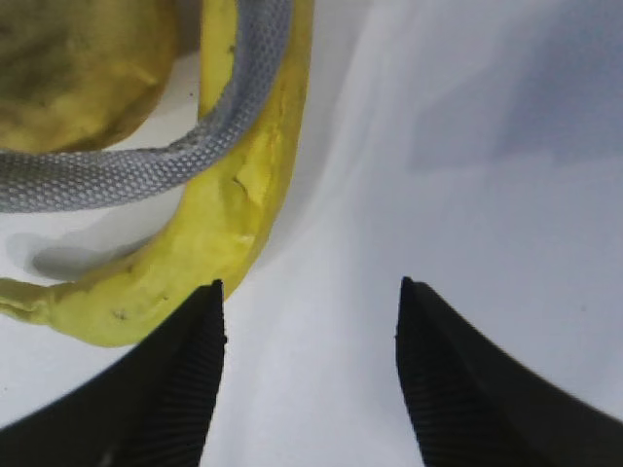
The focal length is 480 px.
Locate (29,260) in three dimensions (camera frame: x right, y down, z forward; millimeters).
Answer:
(-115, 18, 195)

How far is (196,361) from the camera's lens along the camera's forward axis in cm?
9.5

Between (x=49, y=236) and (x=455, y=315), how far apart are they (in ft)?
0.541

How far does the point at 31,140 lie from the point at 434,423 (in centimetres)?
12.4

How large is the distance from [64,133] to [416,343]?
110 mm

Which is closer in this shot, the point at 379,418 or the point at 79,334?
the point at 79,334

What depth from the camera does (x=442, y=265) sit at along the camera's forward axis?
0.675 feet

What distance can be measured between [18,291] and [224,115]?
4.34 inches

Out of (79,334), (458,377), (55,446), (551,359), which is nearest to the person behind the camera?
(55,446)

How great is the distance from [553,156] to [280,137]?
0.116 meters

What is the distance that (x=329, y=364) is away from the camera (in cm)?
21.7

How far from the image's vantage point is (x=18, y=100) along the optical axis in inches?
4.58

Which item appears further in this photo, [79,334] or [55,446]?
[79,334]

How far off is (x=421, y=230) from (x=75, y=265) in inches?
5.65

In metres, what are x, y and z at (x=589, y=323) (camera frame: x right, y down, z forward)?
(0.124, 0.049, 0.218)

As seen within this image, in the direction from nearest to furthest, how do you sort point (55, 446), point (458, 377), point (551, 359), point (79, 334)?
point (55, 446)
point (458, 377)
point (79, 334)
point (551, 359)

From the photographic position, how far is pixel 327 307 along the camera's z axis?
20.9 cm

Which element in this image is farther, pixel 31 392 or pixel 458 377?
pixel 31 392

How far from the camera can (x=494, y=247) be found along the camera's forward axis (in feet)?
0.671

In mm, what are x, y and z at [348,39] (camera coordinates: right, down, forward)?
(13, -65, 178)

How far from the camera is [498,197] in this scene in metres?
0.198

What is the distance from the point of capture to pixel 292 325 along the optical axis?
8.27 inches

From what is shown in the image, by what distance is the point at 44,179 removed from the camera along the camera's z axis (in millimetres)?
138
